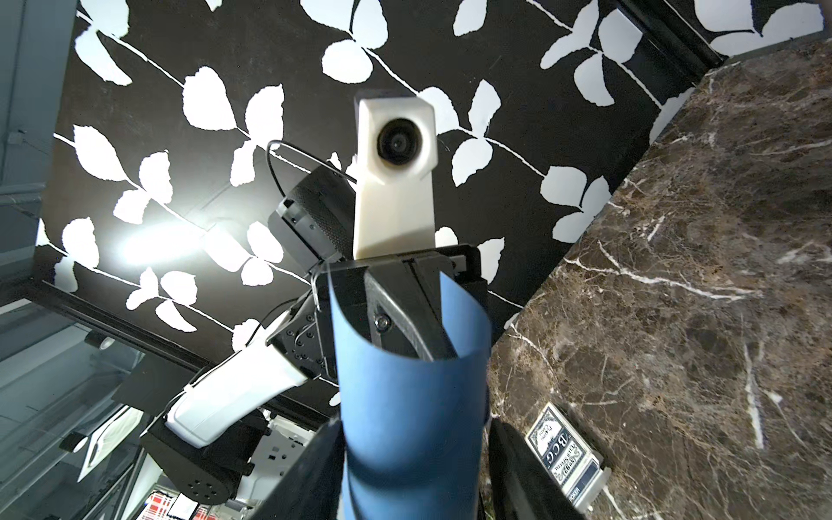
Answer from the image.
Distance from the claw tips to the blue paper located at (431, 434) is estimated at 2.5 centimetres.
